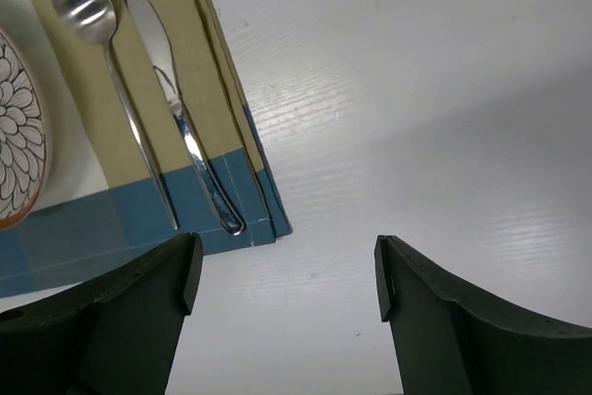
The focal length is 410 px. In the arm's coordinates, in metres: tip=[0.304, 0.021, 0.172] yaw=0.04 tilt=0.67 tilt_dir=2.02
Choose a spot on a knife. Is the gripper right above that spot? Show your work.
Knife: at (146, 20)
Where the gripper would land: (361, 164)
Offset right in the image ~ -0.167 m
Offset up in the image ~ 0.103 m
Image right, in the arm's axes = (cos(yaw), sin(yaw)) = (cos(0.04), sin(0.04)) = (0.999, 0.040)
Image up, in the arm's axes = (-sin(yaw), cos(yaw)) = (-0.040, 0.999)
Move = offset right * image right + offset up * image up = -0.167 * (0.999, 0.040) + 0.103 * (-0.040, 0.999) = (-0.171, 0.096) m
Target = tip + move = (0.304, 0.021) + (-0.171, 0.096) = (0.133, 0.117) m
Length of the move = sqrt((-0.171)**2 + 0.096**2) = 0.196 m
Lined up (within 0.02 m)? 0.196 >= 0.02, so no
